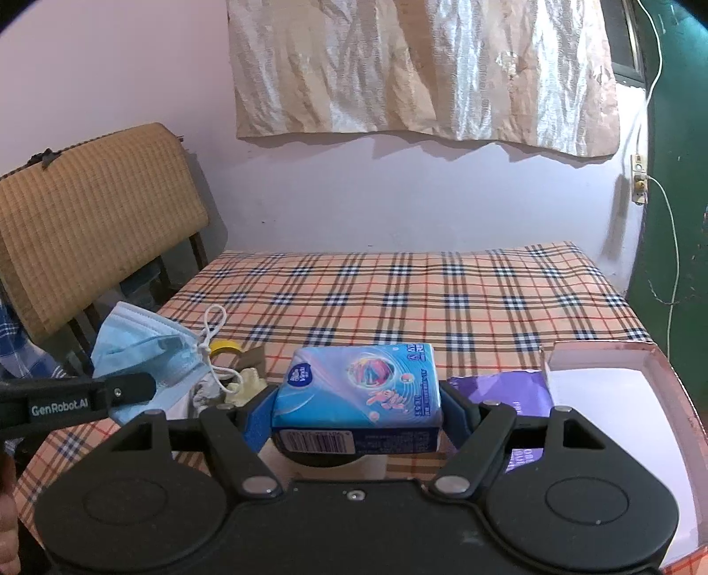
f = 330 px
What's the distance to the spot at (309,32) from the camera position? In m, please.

Its depth is about 0.764 meters.

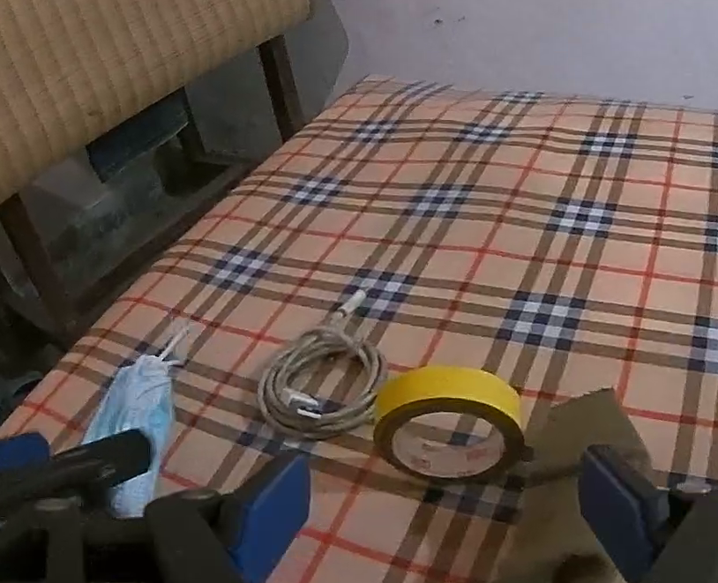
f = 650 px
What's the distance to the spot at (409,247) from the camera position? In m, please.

Its depth is about 0.403 meters.

